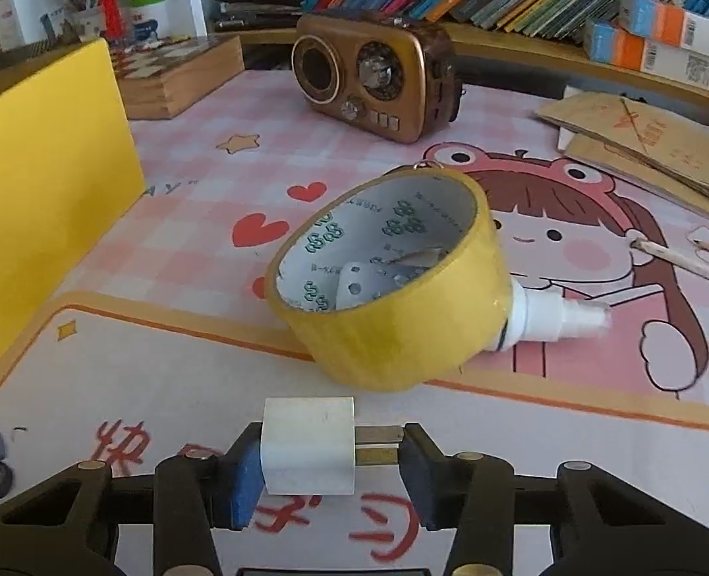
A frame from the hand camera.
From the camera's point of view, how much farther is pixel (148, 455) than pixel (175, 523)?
4.3 in
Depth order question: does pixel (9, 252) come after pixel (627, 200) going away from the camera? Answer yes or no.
no
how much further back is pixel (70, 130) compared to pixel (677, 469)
3.3 in
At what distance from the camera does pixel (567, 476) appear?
3.3 in
